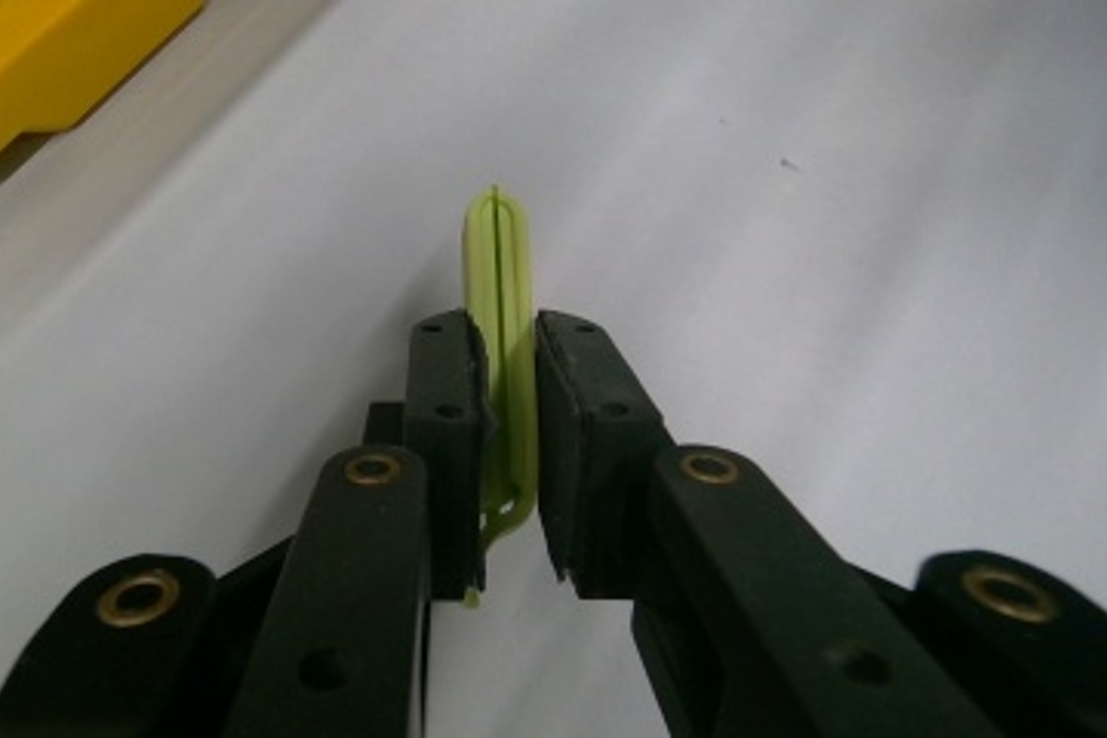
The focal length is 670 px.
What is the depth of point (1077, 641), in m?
0.054
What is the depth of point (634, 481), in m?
0.078
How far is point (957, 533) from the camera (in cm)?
13.1
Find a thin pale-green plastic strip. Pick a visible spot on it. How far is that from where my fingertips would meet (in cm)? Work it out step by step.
Where the fingertips would meet: at (518, 381), depth ≈ 11.2 cm
Thin pale-green plastic strip: at (496, 244), depth ≈ 9.7 cm
Ahead = object depth - fingertip depth = 9.7 - 11.2 = -1.5 cm
Right of the fingertips ≈ -0.4 cm
Down from the fingertips ≈ -2.0 cm
Distance = √(ahead² + right² + down²) = √((-1.5)² + (-0.4)² + (-2.0)²) = 2.5 cm
